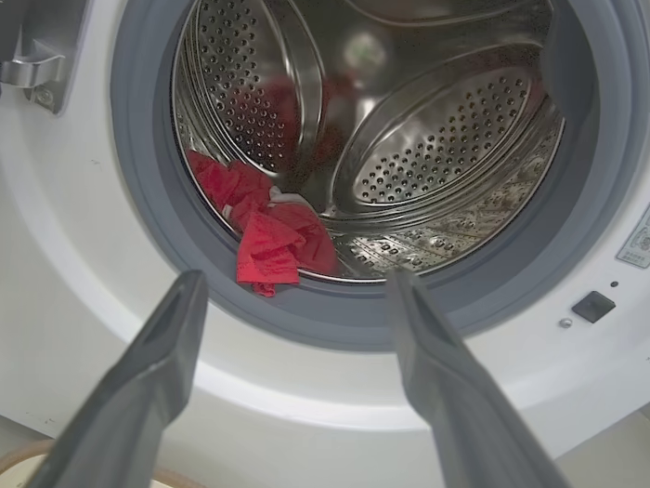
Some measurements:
[request] Point [232, 100] or the clothes seen at [270, 236], farther from camera? Reply in plain English.
[reply] Probably point [232, 100].
[request] Point [8, 376] or point [595, 87], farther from camera? Reply in plain English.
[reply] Probably point [8, 376].
[request] Point [287, 448] or point [454, 85], farther from camera? Reply in plain English.
[reply] Probably point [454, 85].
[request] Point [7, 393] or point [35, 307], farther from camera? Reply in plain English.
[reply] Probably point [7, 393].
[request] Next, the distance between point [287, 448] and the clothes seen at [270, 236]. Reply in plain English.
[reply] Around 0.212 metres, point to point.
